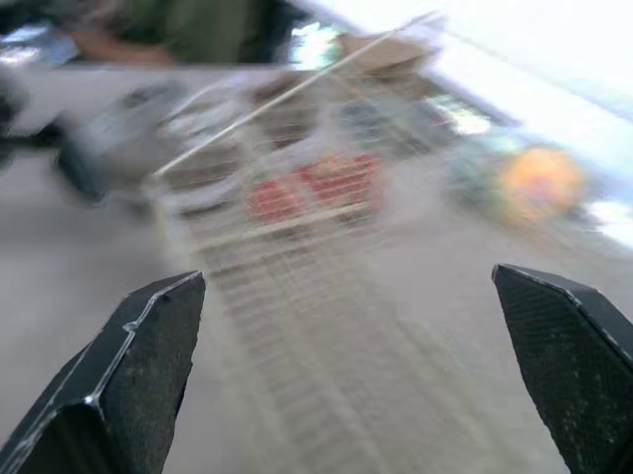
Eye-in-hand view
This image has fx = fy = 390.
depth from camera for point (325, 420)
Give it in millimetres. 273 mm
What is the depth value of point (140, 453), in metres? 0.064 m
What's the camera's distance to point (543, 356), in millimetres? 79 mm
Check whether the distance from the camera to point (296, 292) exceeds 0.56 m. no
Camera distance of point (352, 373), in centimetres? 30.8 cm
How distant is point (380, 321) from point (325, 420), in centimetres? 10.8 cm
